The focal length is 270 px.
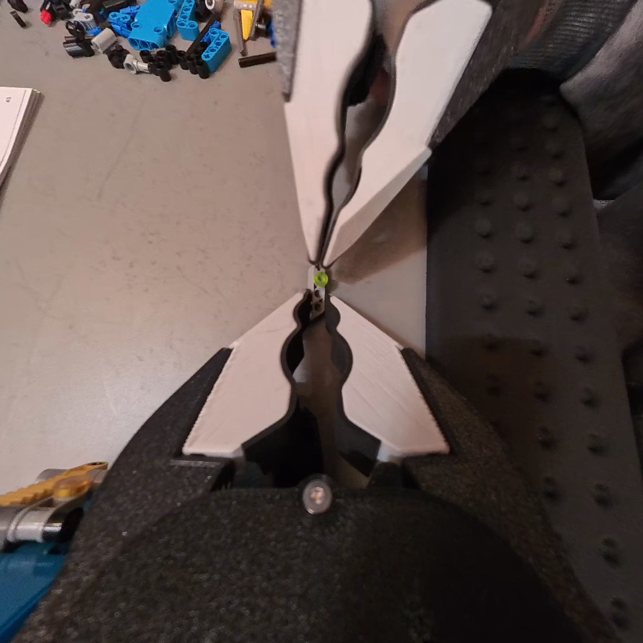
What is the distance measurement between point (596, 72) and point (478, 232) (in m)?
0.132

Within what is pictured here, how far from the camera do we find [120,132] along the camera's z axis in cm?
18.1

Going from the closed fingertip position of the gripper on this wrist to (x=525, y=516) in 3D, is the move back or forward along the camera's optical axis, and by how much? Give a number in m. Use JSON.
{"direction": "back", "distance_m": 0.100}

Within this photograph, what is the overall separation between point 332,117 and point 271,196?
0.262ft

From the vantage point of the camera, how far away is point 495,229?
0.154 metres

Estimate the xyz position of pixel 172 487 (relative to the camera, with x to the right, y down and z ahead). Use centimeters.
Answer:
(-3.1, 3.5, 5.6)

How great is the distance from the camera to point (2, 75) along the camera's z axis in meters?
0.187

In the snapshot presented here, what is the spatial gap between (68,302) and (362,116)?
0.225 metres

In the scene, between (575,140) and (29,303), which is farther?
(575,140)

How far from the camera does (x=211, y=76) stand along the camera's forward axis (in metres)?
0.198

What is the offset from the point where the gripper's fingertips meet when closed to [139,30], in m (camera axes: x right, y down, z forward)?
(-0.131, -0.195, 0.042)

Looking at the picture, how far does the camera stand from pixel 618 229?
173 millimetres

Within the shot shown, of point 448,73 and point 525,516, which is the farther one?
point 448,73

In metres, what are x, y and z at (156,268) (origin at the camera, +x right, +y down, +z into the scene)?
(-0.097, -0.031, 0.159)

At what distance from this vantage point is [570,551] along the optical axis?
115mm

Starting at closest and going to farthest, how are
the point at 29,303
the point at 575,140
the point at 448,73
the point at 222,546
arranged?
the point at 222,546 < the point at 448,73 < the point at 29,303 < the point at 575,140

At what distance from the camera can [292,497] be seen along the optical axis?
2.02 inches

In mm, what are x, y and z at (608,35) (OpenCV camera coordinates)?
(164, -163, 154)

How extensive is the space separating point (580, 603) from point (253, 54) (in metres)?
0.310

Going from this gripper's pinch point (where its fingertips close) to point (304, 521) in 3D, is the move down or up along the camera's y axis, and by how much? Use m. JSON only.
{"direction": "down", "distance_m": 0.050}

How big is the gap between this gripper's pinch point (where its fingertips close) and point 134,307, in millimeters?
106

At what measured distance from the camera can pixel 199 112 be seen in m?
0.189

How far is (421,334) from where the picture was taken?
0.516ft

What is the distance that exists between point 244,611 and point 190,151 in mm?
224

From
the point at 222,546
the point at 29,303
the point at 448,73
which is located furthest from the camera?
the point at 29,303

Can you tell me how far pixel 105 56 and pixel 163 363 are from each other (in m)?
0.234
